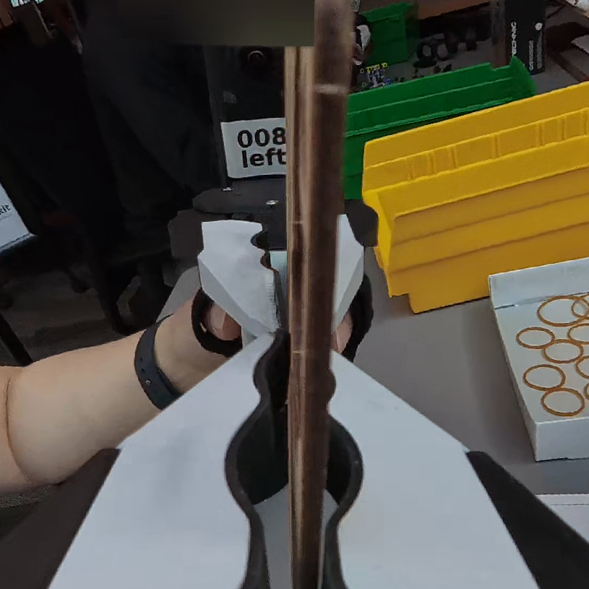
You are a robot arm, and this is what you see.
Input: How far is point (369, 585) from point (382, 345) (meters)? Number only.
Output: 0.445
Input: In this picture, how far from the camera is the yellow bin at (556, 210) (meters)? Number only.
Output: 0.482
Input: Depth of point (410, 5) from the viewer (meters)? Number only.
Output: 1.620
